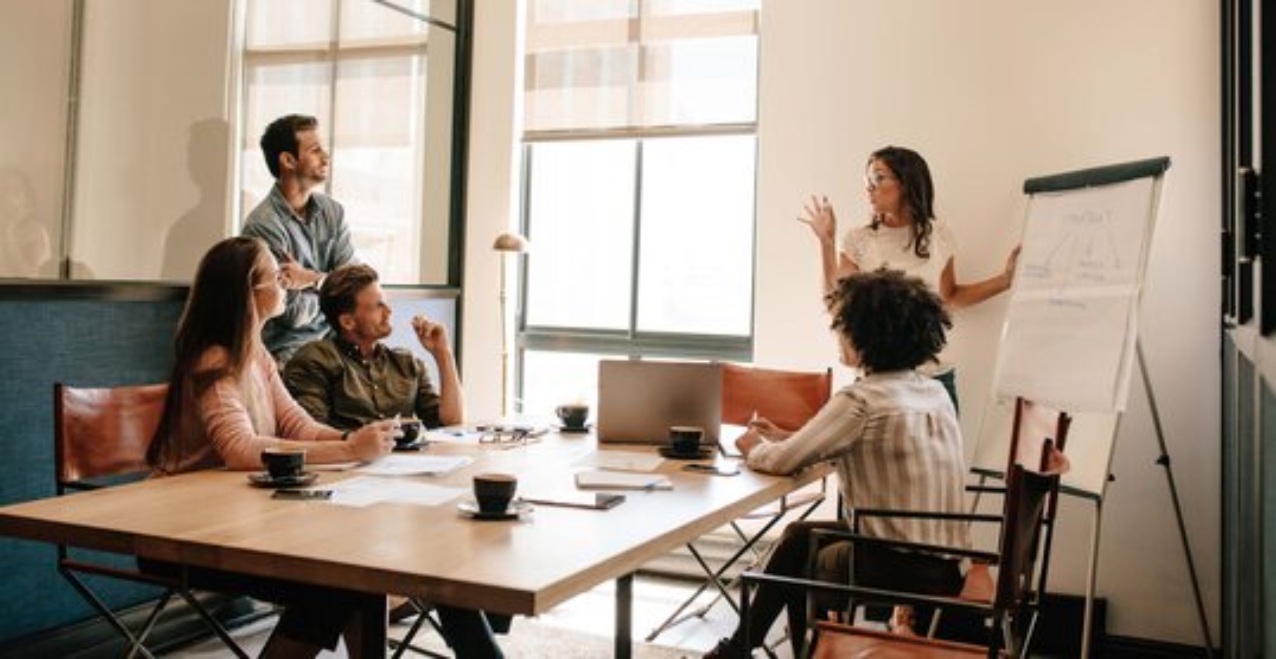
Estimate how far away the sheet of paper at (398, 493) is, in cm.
201.4
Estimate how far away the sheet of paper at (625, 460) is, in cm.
249.2
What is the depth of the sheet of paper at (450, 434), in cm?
288.5
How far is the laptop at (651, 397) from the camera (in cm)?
277.5
